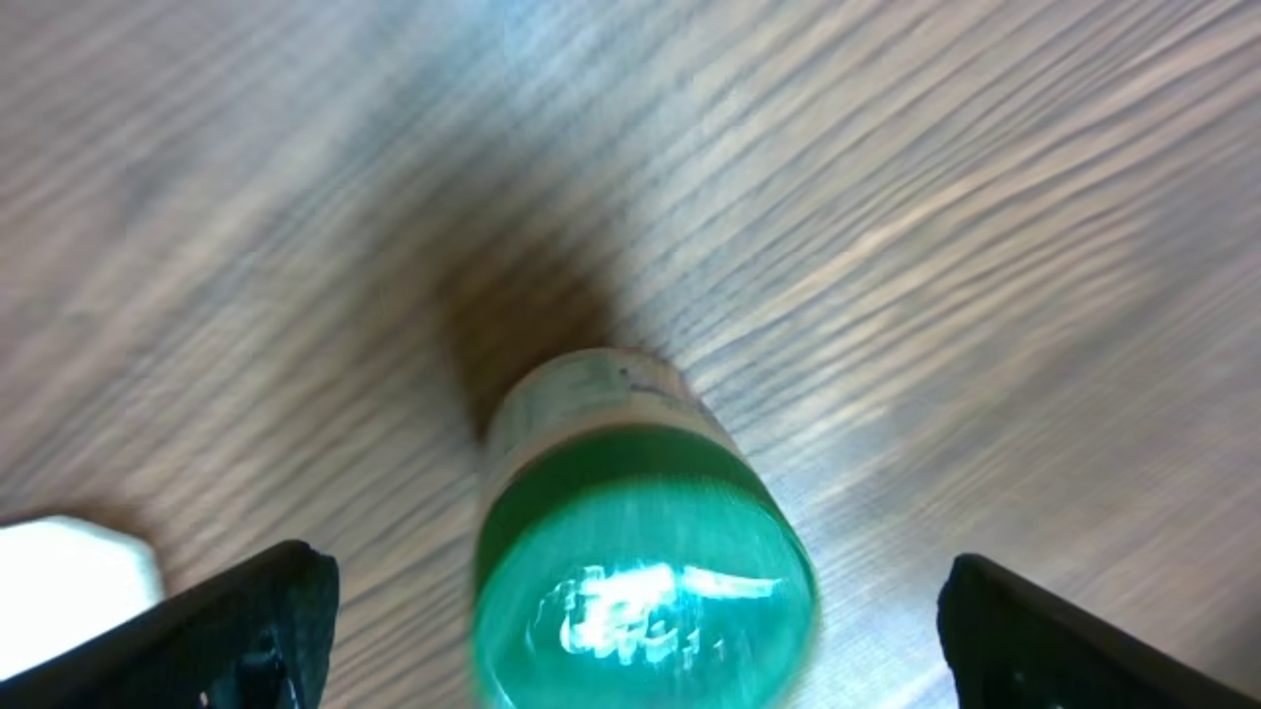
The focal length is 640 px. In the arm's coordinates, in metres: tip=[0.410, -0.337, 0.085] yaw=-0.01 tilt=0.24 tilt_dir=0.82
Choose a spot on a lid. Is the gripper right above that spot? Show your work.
Lid: pixel (641, 542)
Going straight down, the gripper lands at: (613, 534)
Error right in the image ≈ 0.005 m
Error up in the image ≈ -0.002 m
Image right, in the arm's axes = (cos(yaw), sin(yaw)) = (cos(-0.01), sin(-0.01)) = (1.000, -0.010)
Image up, in the arm's axes = (-sin(yaw), cos(yaw)) = (0.010, 1.000)
Move = error right × image right + error up × image up = 0.005 × (1.000, -0.010) + (-0.002) × (0.010, 1.000) = (0.005, -0.002) m
Target = tip + move = (0.410, -0.337) + (0.005, -0.002) = (0.415, -0.339) m
Length of the move = √(0.005² + (-0.002)²) = 0.005 m
Lined up (within 0.02 m)? 0.005 < 0.02, so yes
